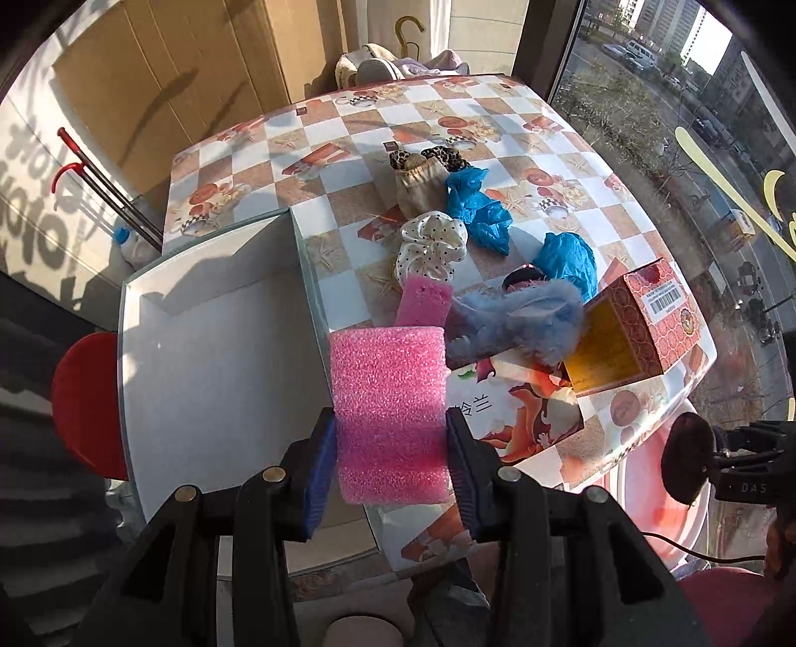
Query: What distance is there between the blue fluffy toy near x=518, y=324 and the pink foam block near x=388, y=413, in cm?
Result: About 16.7cm.
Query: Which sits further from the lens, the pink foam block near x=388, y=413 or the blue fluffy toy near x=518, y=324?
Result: The blue fluffy toy.
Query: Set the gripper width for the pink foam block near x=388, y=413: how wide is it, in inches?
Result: About 1.6in.
